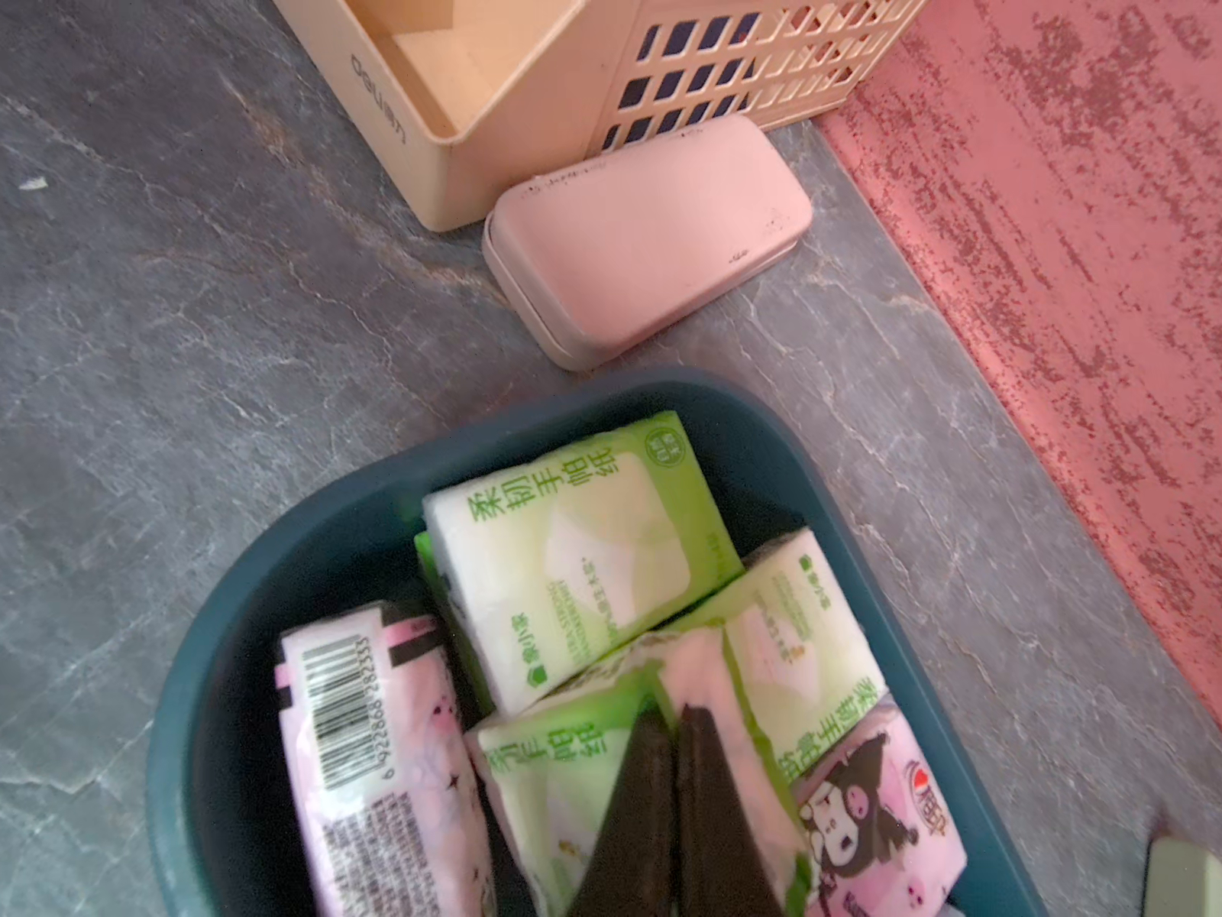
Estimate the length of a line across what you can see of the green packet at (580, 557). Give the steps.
Physical size ≈ 7.3 cm
Endpoints: (454, 612), (713, 501)
Apparent size = √((713 - 454)² + (612 - 501)²) = 282 px
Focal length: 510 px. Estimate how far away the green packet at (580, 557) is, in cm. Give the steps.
Distance from the camera = focal length · physical size / apparent size = 510 · 7.3 / 282 = 13.2 cm
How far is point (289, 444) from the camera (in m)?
0.160
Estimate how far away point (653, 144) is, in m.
0.229
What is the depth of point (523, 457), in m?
0.138
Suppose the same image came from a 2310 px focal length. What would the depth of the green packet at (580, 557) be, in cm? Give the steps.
Distance from the camera = focal length · physical size / apparent size = 2310 · 7.3 / 282 = 59.8 cm
